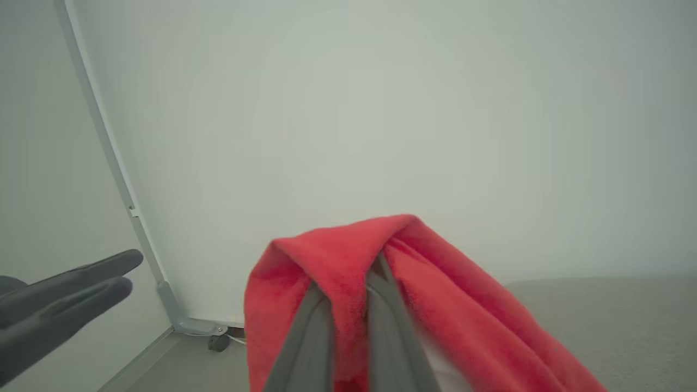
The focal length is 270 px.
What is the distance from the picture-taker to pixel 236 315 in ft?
3.01

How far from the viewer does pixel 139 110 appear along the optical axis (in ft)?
2.33

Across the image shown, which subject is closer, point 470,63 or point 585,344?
point 585,344

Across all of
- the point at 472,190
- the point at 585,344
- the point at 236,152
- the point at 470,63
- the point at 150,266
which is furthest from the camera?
the point at 150,266

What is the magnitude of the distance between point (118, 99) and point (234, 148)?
365 millimetres

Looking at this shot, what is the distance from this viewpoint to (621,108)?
465mm

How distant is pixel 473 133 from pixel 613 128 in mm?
252

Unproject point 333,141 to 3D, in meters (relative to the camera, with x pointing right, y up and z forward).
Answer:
(-0.033, 0.175, 0.625)

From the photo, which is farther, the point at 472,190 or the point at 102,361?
the point at 102,361

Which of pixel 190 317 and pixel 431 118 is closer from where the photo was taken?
pixel 431 118

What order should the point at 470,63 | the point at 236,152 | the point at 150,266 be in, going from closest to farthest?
1. the point at 470,63
2. the point at 236,152
3. the point at 150,266

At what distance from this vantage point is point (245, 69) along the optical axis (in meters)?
0.61

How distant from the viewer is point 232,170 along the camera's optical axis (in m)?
0.72

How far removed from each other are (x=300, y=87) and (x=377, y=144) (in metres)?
0.21

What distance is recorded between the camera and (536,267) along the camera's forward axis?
0.62 meters

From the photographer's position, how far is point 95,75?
2.298 ft

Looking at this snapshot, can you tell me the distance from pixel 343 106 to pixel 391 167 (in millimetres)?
174

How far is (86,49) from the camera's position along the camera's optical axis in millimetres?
679

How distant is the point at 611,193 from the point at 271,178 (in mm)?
758

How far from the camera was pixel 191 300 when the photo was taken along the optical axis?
94.8 cm

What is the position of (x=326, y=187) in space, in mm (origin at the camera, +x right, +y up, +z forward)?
(-53, 74, 671)

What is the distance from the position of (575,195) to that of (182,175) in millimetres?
971

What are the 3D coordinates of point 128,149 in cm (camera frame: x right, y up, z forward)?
(-64.0, 19.7, 76.7)
